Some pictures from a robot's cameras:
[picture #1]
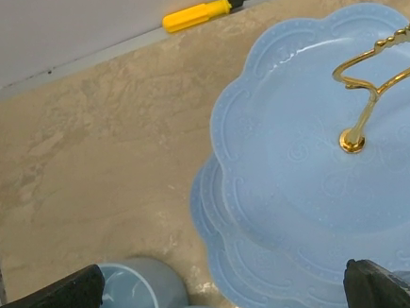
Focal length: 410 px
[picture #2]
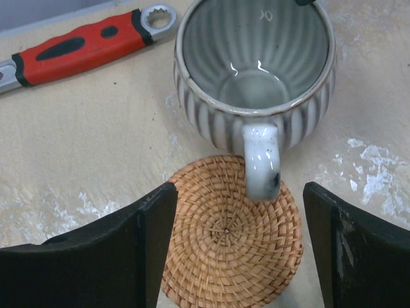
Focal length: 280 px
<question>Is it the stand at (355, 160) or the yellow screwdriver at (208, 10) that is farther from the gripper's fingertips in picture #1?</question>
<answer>yellow screwdriver</answer>
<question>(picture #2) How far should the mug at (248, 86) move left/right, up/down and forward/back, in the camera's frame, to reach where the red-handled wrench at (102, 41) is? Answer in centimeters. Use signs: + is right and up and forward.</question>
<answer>[-11.6, 4.3, 2.4]</answer>
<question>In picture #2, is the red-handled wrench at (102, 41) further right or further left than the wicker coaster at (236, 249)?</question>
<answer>left</answer>
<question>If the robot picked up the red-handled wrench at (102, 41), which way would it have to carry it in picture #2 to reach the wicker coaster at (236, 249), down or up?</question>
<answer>down</answer>
